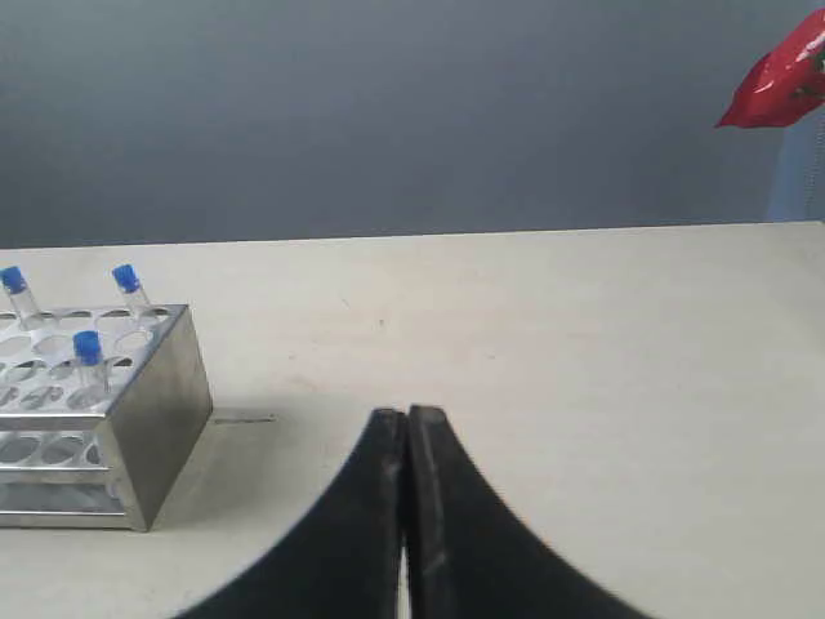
Operator: Does the end effector have to travel left to line up with the blue cap at (87, 342)? Answer yes or no.
Robot: yes
Operator: If the hand keeps moving straight where it points, how far until the fingertips are level with the blue cap at (87, 342)?
Robot: The approach-axis offset between the TCP and the blue cap at (87, 342) is 8.1 in.
